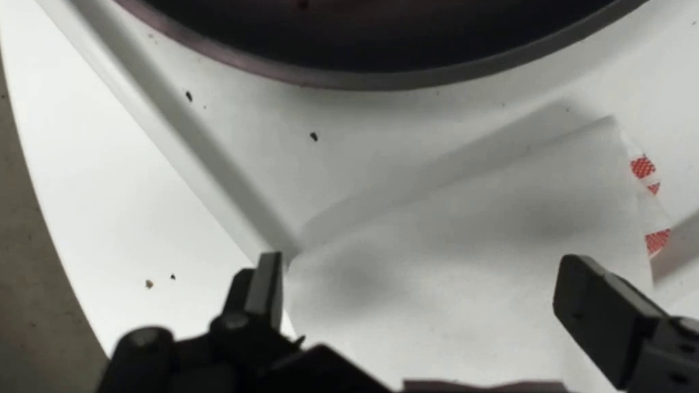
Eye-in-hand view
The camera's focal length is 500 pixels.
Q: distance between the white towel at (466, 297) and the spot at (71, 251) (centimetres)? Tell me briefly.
Best guess: 21.0 cm.
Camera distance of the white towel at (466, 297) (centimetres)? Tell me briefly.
21.6 cm from the camera.
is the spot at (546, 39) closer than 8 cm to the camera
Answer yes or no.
No
